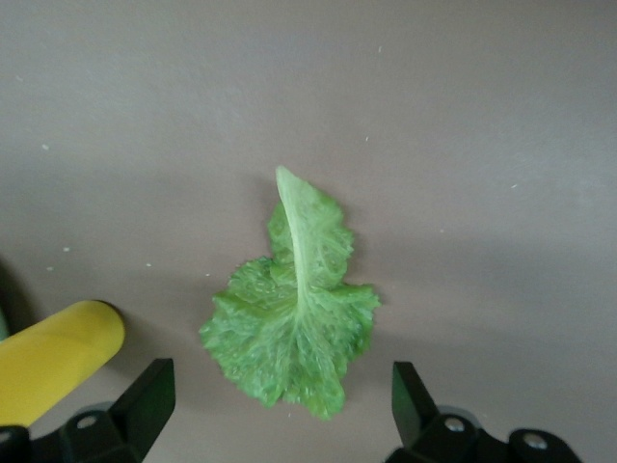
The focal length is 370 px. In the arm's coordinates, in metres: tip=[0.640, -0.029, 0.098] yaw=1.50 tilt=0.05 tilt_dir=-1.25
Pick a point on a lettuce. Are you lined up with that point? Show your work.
Lettuce: pixel (294, 305)
Where the gripper would land: (298, 308)
Offset right in the image ≈ -0.003 m
Offset up in the image ≈ 0.000 m
Image right, in the arm's axes = (cos(yaw), sin(yaw)) = (cos(1.50), sin(1.50)) = (0.071, 0.997)
Image up, in the arm's axes = (-sin(yaw), cos(yaw)) = (-0.997, 0.071)
Move = offset right × image right + offset up × image up = -0.003 × (0.071, 0.997) + 0.000 × (-0.997, 0.071) = (0.000, -0.003) m
New position = tip + move = (0.640, -0.029) + (0.000, -0.003) = (0.640, -0.032) m
Length of the move = √(0.000² + (-0.003)²) = 0.003 m
Lined up (within 0.02 m)? 0.003 < 0.02, so yes
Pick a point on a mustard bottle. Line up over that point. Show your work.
Mustard bottle: pixel (53, 361)
Where the gripper would land: (298, 308)
Offset right in the image ≈ -0.137 m
Offset up in the image ≈ -0.017 m
Image right, in the arm's axes = (cos(yaw), sin(yaw)) = (cos(1.50), sin(1.50)) = (0.071, 0.997)
Image up, in the arm's axes = (-sin(yaw), cos(yaw)) = (-0.997, 0.071)
Move = offset right × image right + offset up × image up = -0.137 × (0.071, 0.997) + (-0.017) × (-0.997, 0.071) = (0.007, -0.138) m
New position = tip + move = (0.640, -0.029) + (0.007, -0.138) = (0.647, -0.167) m
Length of the move = √(0.007² + (-0.138)²) = 0.138 m
Lined up before moving (within 0.02 m)? 0.138 ≥ 0.02, so no
